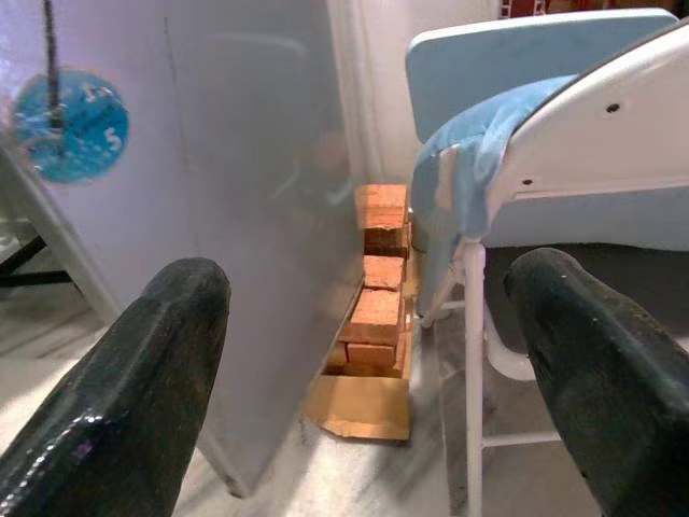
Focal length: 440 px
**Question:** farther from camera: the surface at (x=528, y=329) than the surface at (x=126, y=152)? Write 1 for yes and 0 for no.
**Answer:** 0

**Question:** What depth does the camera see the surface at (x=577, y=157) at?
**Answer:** ~13 inches

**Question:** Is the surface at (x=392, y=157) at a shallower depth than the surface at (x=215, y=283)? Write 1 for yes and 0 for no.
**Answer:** 0

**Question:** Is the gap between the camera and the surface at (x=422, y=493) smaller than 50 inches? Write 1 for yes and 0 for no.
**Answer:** 1

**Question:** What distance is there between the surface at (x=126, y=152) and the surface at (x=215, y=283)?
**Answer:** ~12 inches

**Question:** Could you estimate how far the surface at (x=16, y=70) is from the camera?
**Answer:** ~10 inches

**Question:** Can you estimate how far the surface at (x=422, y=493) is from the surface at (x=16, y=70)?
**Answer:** ~31 inches

